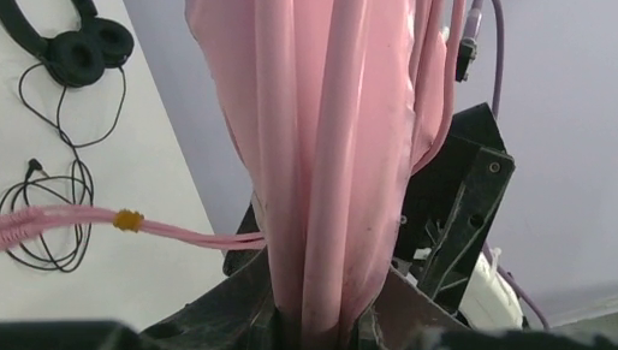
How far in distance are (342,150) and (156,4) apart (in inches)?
36.88

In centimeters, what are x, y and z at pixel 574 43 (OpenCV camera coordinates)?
(44.8, -22.2, 84.4)

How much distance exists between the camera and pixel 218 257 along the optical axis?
930mm

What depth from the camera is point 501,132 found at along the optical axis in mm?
894

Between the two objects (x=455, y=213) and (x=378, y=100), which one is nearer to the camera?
(x=378, y=100)

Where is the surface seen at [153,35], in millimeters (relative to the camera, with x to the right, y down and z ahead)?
(-271, -245, 935)

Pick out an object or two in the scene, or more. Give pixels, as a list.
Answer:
- yellow band (126, 220)

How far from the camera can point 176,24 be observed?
925 millimetres

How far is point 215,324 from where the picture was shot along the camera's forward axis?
0.078 m

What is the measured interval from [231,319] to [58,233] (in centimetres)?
57.2

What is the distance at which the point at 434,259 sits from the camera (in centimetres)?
26.6

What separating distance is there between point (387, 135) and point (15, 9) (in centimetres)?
64.1

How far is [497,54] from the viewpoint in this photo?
0.844 metres

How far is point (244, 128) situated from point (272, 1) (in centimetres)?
2.1

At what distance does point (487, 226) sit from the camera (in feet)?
0.938

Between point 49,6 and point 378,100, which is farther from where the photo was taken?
point 49,6

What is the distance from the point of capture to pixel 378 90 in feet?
0.259

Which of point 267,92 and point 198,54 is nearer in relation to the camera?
point 267,92
